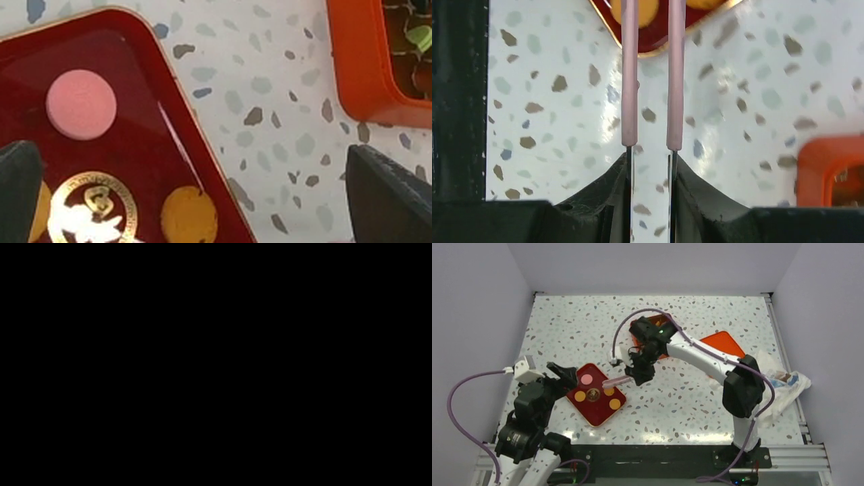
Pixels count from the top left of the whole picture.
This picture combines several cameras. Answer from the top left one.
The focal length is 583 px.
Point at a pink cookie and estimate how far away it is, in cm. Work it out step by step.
Pixel: (82, 103)
Endpoints: (82, 68), (82, 139)
Size in the image = 139 - 68 = 71 px
True size ~ 4.5 cm
Distance from the camera = focal length * true size / size in the image = 583 * 4.5 / 71 = 37.0 cm
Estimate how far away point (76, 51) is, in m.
0.382
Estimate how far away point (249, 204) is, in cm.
41.2
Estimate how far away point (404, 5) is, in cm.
50.8
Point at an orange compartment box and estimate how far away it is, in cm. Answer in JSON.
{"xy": [354, 14], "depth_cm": 48.7}
